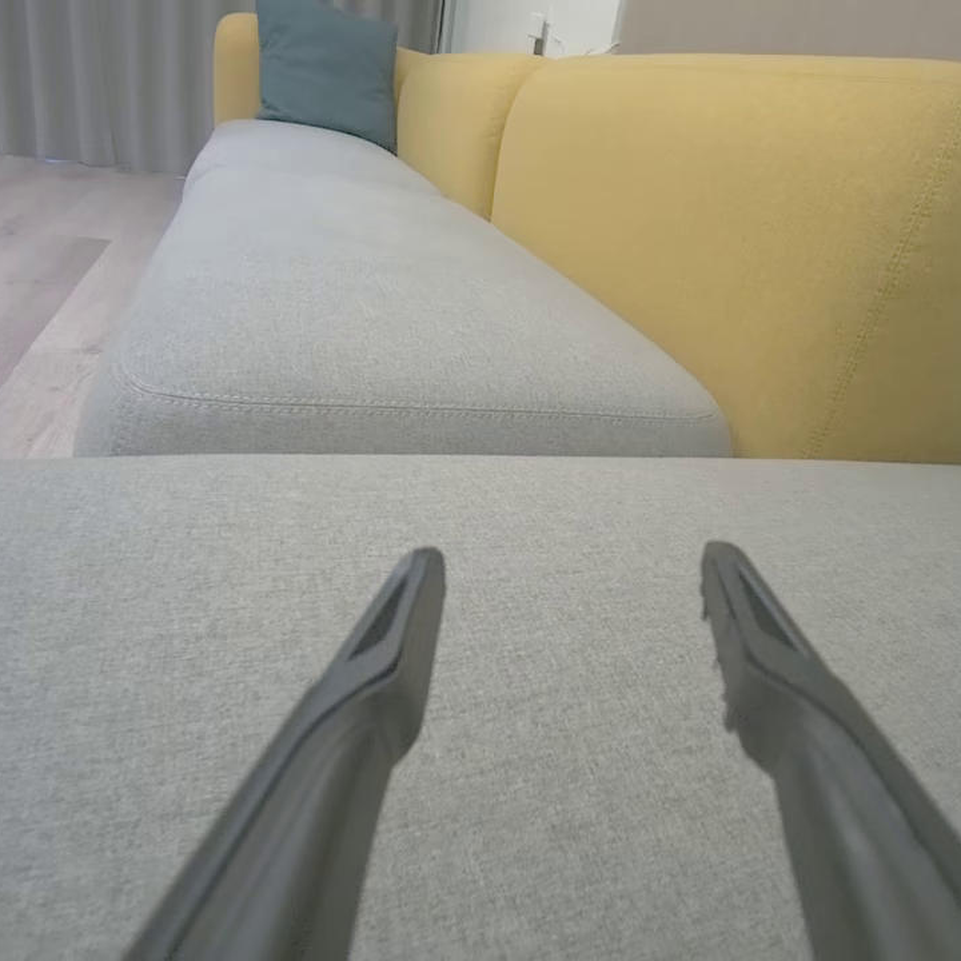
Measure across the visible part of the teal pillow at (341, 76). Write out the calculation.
Physical size ≈ 45.3 cm
Opposite edges: (259, 76), (394, 76)
Size in pixels = 394 − 259 = 135 px
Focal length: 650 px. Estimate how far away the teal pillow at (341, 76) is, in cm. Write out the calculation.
Depth = focal length × physical size ÷ size in pixels = 650 × 45.3 ÷ 135 = 218.1 cm
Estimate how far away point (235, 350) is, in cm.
49.0
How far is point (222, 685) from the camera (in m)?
0.190
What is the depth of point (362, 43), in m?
2.238
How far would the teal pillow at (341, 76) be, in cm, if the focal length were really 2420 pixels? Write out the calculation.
Depth = focal length × physical size ÷ size in pixels = 2420 × 45.3 ÷ 135 = 812.0 cm
